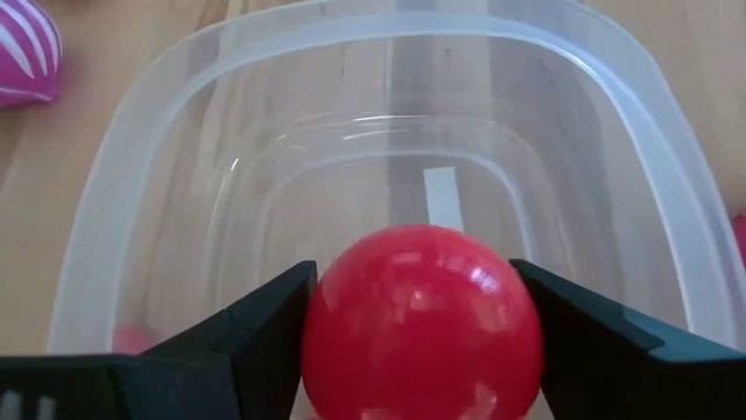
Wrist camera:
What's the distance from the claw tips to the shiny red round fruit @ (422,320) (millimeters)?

39

